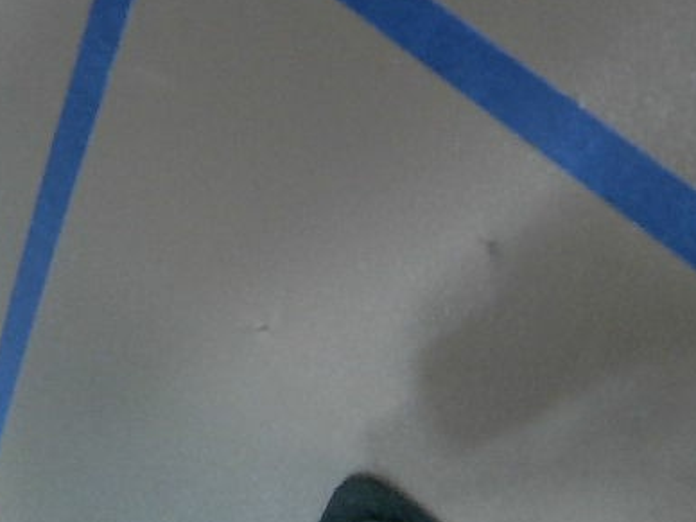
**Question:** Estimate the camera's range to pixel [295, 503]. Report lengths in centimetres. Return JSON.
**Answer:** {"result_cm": 20.6}

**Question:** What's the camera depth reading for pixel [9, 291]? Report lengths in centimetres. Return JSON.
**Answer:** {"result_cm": 24.0}

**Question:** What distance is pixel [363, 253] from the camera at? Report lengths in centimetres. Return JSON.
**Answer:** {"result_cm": 16.4}

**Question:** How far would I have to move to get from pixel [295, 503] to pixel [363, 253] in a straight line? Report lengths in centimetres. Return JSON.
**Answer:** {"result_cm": 7.5}

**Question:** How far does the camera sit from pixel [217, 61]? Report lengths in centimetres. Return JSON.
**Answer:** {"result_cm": 16.5}

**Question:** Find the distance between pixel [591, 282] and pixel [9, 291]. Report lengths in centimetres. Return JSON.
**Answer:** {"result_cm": 17.1}

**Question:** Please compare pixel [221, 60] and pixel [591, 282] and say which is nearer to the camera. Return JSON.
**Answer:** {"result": "pixel [591, 282]"}

